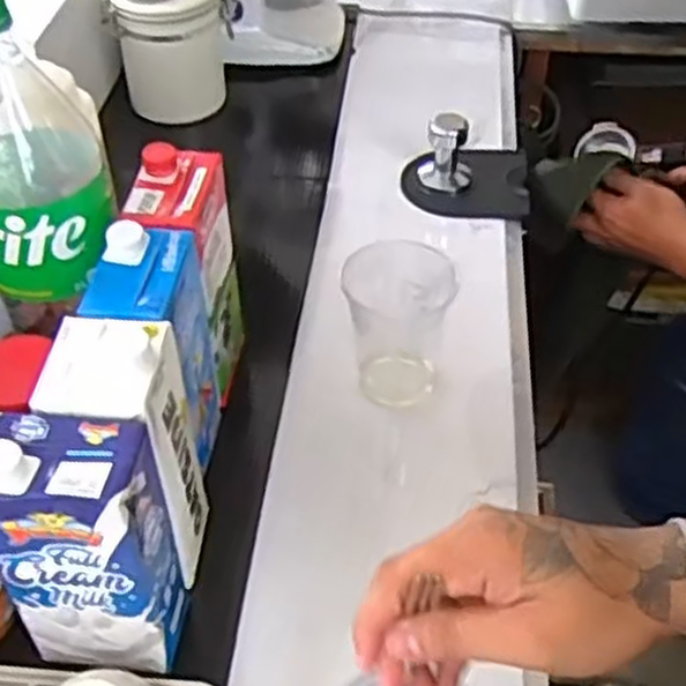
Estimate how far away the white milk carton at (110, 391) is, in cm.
62.5
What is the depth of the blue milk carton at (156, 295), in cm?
68.2
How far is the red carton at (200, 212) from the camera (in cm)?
74.9
